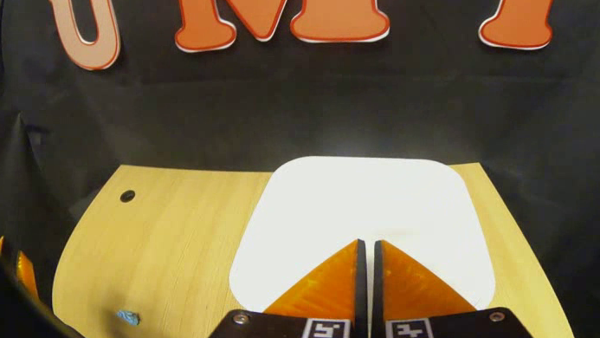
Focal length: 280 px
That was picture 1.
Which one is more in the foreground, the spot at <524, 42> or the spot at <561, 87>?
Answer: the spot at <524, 42>
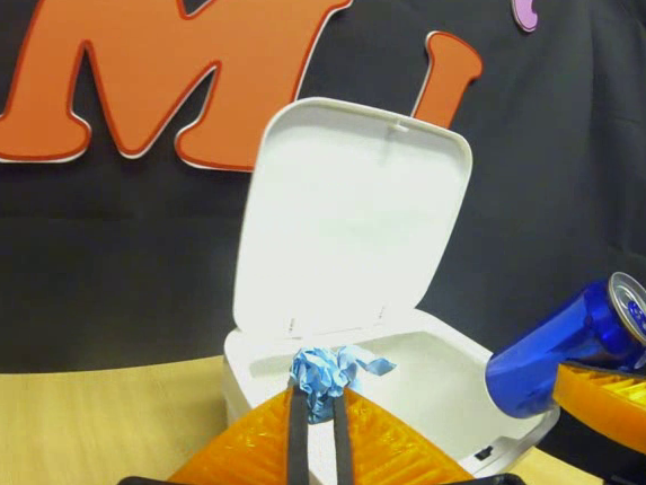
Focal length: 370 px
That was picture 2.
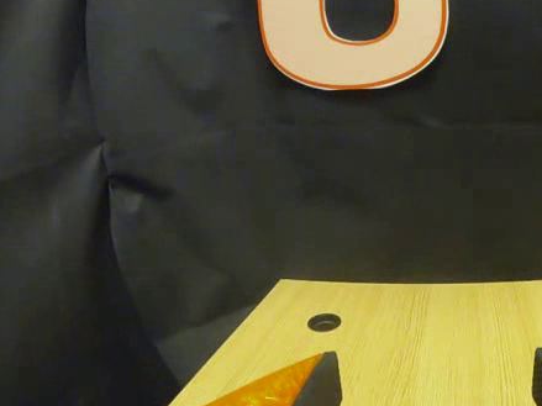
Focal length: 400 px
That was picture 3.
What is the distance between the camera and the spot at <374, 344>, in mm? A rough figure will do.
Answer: 495 millimetres
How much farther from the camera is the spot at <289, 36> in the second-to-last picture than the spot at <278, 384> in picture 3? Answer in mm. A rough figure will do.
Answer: 195 millimetres
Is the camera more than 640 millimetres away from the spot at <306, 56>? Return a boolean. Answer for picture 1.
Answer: false
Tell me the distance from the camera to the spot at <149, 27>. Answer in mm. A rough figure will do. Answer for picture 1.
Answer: 414 millimetres
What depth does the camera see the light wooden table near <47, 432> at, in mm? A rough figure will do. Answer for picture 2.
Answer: 268 millimetres
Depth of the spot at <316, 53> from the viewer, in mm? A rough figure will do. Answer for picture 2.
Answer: 347 millimetres
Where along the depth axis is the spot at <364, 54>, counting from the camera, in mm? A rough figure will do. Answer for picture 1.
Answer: 420 millimetres
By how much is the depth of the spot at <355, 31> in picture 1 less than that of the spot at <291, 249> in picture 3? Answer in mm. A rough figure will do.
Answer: 314 millimetres
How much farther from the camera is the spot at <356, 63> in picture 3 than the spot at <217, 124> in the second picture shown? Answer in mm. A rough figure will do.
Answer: 180 millimetres
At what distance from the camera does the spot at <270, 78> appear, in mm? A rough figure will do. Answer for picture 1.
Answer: 491 millimetres
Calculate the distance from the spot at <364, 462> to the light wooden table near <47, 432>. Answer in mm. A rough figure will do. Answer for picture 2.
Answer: 413 millimetres
